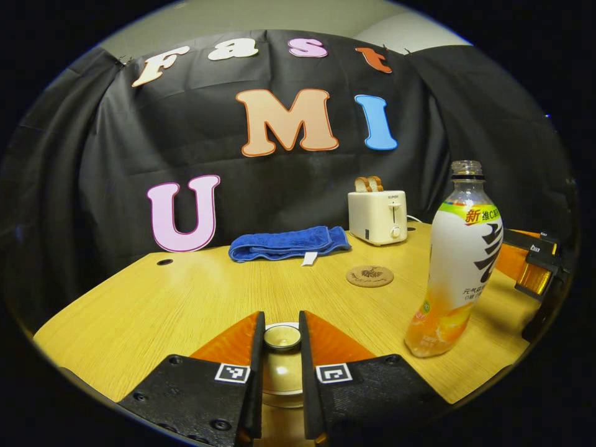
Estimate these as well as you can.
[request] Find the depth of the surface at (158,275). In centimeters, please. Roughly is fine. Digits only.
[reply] 41
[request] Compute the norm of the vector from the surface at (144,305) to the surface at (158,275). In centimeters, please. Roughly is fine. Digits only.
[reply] 18
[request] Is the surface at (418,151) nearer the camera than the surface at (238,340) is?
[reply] no
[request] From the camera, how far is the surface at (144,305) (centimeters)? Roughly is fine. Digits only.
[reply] 25
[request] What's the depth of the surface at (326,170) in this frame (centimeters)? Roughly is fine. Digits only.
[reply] 71
